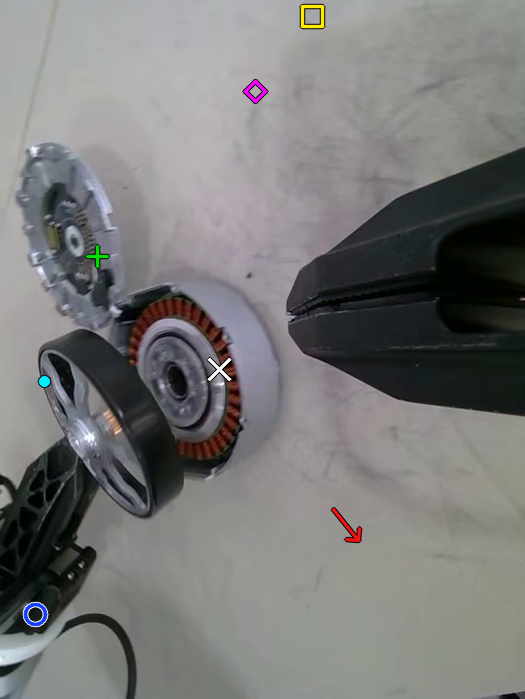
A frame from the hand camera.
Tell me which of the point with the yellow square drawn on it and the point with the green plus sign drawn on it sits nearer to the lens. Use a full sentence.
In the comparison between the point with the yellow square drawn on it and the point with the green plus sign drawn on it, the closer to the camera is the point with the yellow square drawn on it.

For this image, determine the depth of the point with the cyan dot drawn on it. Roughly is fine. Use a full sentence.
The distance from the camera to the point with the cyan dot drawn on it is 7 in.

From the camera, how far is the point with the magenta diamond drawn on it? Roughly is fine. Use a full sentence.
By my estimate, the point with the magenta diamond drawn on it is 6 in from the camera.

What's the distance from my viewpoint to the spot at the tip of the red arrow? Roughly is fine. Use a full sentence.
The depth of the spot at the tip of the red arrow is 7 in.

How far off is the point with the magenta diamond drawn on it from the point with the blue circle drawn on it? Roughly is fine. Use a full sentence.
Measured point to point, the point with the blue circle drawn on it and the point with the magenta diamond drawn on it are 9 in apart.

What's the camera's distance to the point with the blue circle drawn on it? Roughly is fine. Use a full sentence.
The photo places the point with the blue circle drawn on it at a depth of 7 in.

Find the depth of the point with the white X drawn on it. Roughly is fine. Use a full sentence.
The camera sees the point with the white X drawn on it at a depth of 7 in.

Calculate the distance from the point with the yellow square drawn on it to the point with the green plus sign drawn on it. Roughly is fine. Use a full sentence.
The distance separating the point with the yellow square drawn on it and the point with the green plus sign drawn on it is roughly 5 in.

